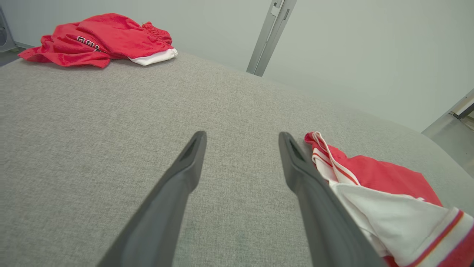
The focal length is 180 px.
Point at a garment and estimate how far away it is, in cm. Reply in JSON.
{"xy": [101, 39], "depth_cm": 27.5}
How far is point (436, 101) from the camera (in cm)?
80.8
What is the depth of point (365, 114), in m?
0.48
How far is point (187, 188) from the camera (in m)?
0.08
